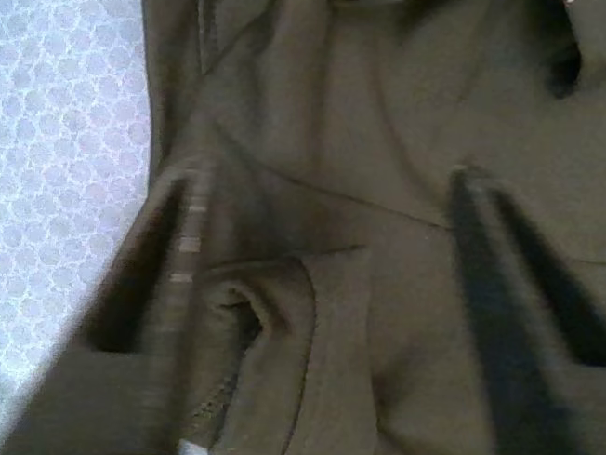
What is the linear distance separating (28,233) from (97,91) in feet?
0.153

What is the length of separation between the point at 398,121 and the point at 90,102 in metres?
0.089

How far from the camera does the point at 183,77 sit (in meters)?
0.167

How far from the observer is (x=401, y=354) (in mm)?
183

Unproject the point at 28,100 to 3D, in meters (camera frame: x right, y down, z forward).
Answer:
(-0.079, -0.037, 0.171)

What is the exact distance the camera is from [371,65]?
0.171m

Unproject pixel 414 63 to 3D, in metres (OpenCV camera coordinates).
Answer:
(0.032, -0.047, 0.173)

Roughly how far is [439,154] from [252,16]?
67mm

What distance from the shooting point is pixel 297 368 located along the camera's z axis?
15.3 centimetres

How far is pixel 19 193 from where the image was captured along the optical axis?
175 mm

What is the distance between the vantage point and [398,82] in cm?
17.3

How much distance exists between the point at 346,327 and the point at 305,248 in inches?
1.10

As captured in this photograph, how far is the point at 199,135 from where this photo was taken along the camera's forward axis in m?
0.168

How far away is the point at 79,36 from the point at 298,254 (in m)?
0.088

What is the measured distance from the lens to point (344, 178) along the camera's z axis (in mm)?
174

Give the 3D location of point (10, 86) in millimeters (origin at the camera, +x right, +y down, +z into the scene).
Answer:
(-84, -41, 171)

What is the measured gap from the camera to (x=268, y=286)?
157 mm

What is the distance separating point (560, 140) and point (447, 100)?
0.035 meters
